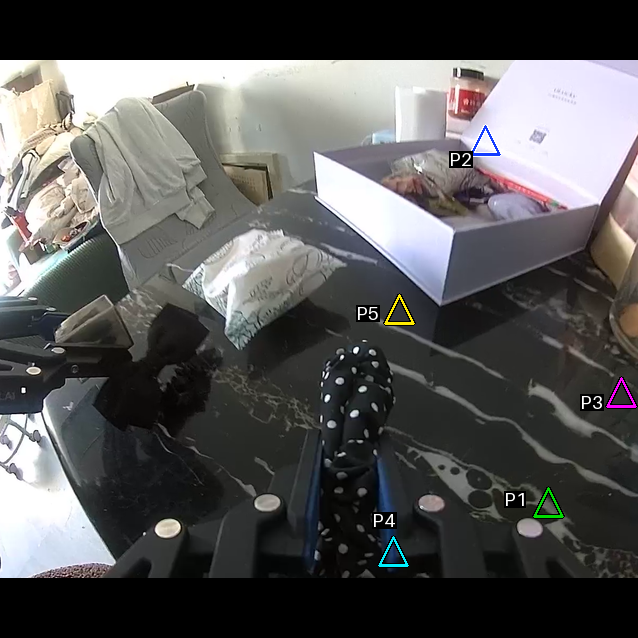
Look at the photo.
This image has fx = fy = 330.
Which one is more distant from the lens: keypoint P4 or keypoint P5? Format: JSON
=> {"value": "keypoint P5"}
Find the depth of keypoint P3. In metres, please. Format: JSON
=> {"value_m": 0.144}
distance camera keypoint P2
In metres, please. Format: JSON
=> {"value_m": 0.349}
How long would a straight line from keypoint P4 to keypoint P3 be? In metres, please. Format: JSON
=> {"value_m": 0.205}
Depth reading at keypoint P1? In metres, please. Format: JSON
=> {"value_m": 0.111}
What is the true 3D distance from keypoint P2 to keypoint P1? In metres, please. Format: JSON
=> {"value_m": 0.423}
